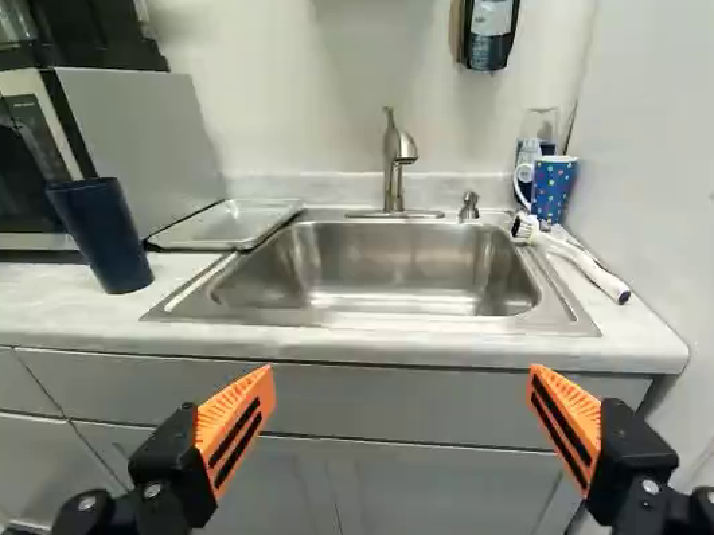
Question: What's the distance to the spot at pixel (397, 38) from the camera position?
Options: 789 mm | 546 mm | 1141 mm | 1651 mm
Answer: 789 mm

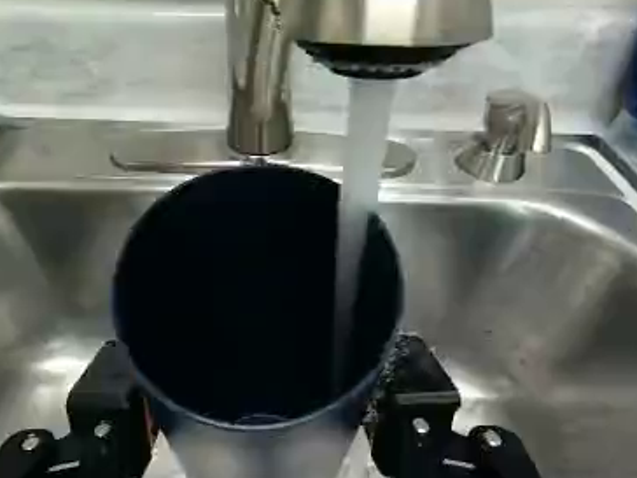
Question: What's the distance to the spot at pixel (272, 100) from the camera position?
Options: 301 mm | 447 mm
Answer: 301 mm

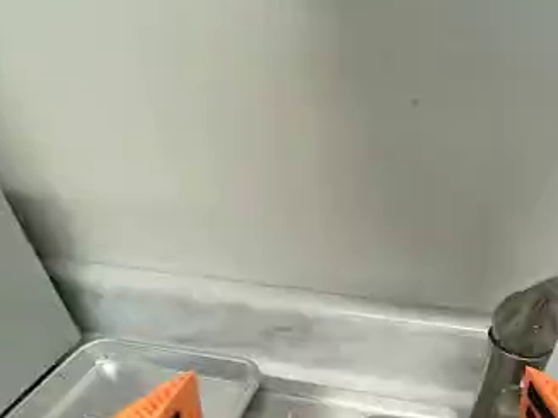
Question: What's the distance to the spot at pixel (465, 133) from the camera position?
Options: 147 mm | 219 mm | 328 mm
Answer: 328 mm

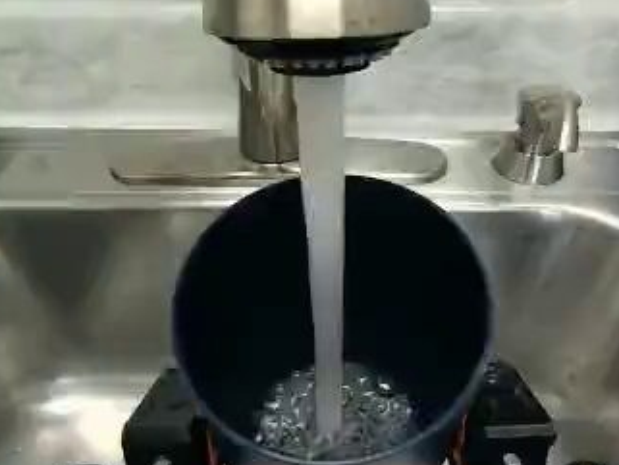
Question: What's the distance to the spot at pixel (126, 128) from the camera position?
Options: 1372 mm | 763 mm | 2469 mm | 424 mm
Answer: 424 mm

